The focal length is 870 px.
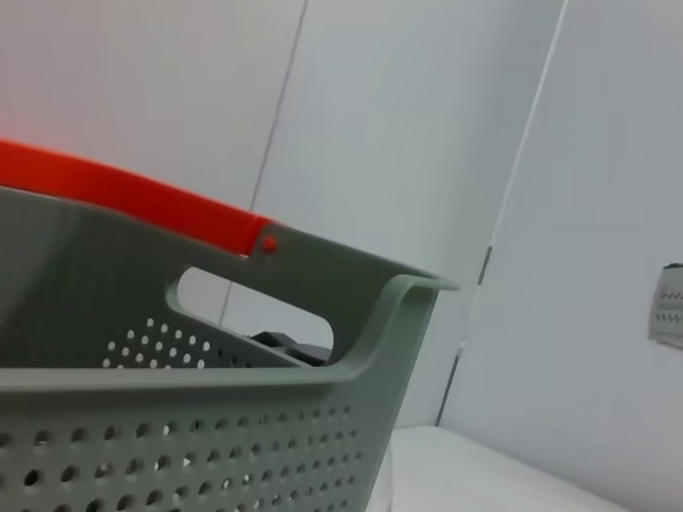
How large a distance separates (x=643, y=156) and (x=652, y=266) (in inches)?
4.46

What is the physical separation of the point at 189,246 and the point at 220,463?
0.742ft

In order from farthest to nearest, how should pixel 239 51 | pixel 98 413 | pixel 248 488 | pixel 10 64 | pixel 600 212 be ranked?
1. pixel 600 212
2. pixel 239 51
3. pixel 10 64
4. pixel 248 488
5. pixel 98 413

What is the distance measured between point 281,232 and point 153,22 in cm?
16.9

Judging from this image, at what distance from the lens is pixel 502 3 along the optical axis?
844 millimetres

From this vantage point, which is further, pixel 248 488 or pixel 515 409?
pixel 515 409

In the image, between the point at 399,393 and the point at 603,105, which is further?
the point at 603,105

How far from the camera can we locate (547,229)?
935 millimetres

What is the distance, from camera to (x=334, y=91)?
67.7 centimetres

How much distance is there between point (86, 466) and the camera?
223 mm

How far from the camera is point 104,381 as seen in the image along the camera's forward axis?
21.0 centimetres

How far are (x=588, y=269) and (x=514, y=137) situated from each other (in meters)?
0.16

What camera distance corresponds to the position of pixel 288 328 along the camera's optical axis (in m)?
0.72

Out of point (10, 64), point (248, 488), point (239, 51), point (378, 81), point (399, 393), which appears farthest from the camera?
point (378, 81)

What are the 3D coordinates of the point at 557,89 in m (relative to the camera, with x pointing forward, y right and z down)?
(0.945, 0.231, -0.178)

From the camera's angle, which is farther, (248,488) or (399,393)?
(399,393)

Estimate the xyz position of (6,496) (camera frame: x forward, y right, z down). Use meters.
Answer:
(0.206, -0.078, 0.056)

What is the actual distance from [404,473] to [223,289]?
0.25 m

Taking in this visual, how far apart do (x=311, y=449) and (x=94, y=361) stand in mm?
223

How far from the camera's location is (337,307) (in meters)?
0.42

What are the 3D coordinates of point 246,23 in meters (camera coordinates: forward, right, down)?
(0.586, -0.062, -0.153)

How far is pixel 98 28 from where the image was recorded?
0.50 meters

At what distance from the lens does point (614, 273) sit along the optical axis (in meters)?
0.89
